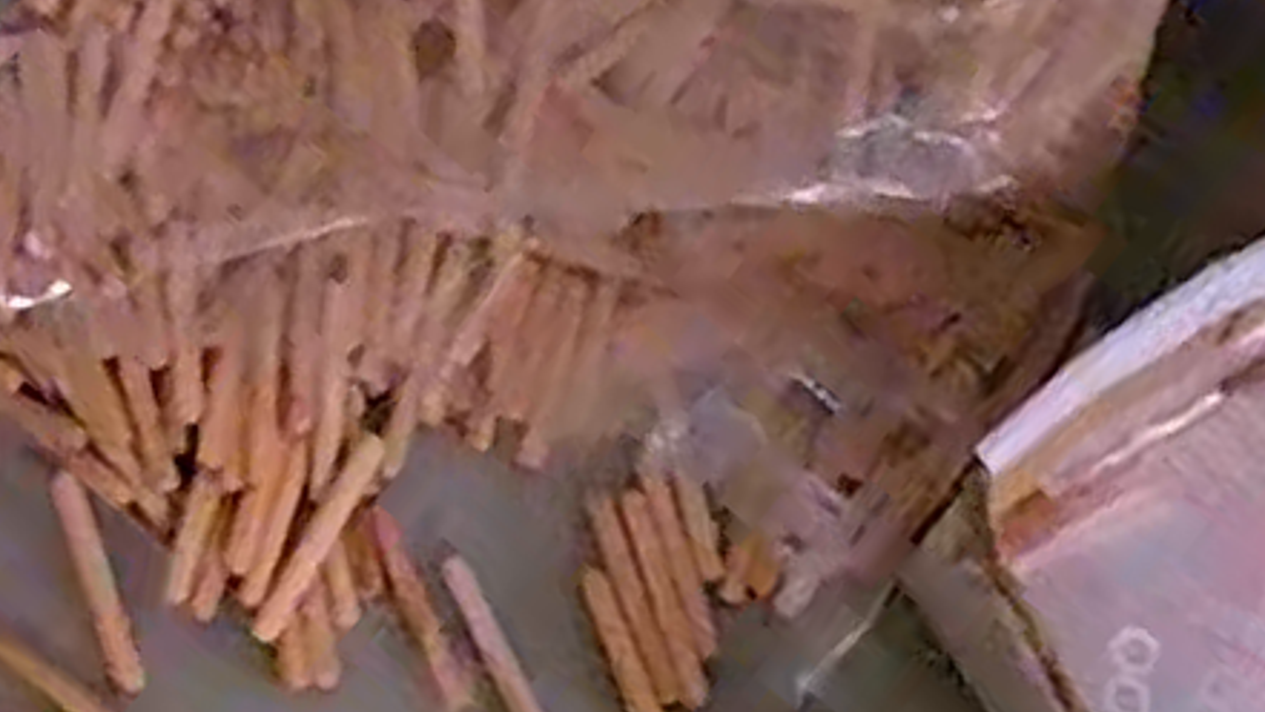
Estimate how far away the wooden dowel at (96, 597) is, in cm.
35.9
